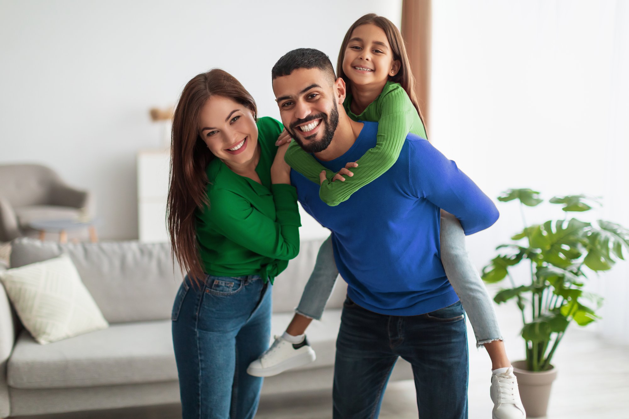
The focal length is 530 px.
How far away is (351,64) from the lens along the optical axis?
1.65 m

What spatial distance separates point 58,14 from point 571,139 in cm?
558

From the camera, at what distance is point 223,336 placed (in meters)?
1.49

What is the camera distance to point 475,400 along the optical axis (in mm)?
2670

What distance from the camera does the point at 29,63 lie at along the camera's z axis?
6070 mm

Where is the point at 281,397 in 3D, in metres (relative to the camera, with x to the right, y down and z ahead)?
(-0.17, 0.96, 2.69)

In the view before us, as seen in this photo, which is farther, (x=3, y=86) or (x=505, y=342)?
(x=3, y=86)

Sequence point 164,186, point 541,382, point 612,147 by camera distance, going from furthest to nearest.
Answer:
point 164,186 → point 612,147 → point 541,382

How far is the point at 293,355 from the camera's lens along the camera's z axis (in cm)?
158

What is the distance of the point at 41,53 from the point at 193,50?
5.64ft

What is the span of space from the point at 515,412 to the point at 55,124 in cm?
623

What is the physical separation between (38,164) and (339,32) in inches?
152

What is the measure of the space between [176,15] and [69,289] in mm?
4673

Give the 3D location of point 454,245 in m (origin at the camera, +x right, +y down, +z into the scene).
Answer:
(0.37, 0.10, 1.40)

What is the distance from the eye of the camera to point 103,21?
6.16 metres

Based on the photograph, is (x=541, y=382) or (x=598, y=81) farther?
(x=598, y=81)

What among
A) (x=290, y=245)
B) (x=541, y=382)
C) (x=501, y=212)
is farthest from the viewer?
(x=501, y=212)

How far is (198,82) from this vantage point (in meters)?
1.38

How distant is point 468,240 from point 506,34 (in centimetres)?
186

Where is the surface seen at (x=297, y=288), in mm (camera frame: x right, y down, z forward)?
(-93, 423, 2818)

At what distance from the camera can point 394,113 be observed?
1.35 m

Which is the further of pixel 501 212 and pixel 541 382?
pixel 501 212

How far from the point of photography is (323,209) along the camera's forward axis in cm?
140
